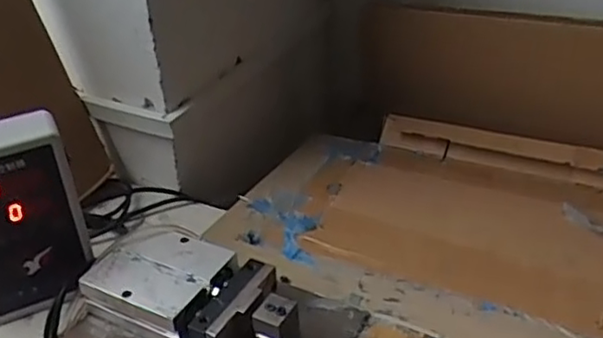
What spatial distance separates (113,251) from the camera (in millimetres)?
600

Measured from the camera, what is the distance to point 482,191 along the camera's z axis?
75.2cm

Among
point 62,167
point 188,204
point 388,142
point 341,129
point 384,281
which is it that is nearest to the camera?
point 62,167

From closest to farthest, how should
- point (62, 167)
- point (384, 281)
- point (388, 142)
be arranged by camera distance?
point (62, 167)
point (384, 281)
point (388, 142)

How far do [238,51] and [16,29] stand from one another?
0.48m

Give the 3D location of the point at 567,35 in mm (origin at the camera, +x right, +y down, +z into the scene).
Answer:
(304, -154, 752)

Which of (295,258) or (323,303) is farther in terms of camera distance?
(295,258)

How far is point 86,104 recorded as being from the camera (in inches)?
29.72

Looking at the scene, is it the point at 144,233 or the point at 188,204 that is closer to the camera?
the point at 144,233

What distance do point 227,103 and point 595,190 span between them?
2.334ft

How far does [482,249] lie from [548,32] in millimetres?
284

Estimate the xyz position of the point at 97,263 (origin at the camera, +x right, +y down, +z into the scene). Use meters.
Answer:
(-0.190, 0.088, 0.578)

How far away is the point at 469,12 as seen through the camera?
0.84 m

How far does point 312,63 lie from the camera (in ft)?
3.53

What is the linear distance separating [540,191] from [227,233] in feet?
1.18

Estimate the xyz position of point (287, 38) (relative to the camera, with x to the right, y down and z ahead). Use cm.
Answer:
(-2.3, -21.5, 104.0)

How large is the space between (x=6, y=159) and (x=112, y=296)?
149mm

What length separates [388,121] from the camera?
85.1cm

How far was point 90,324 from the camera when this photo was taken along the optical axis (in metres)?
0.58

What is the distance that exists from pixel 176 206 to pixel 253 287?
236mm

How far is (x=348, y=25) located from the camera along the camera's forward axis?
37.23 inches

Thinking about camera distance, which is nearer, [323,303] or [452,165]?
[323,303]

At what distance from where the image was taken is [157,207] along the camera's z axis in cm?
74.5
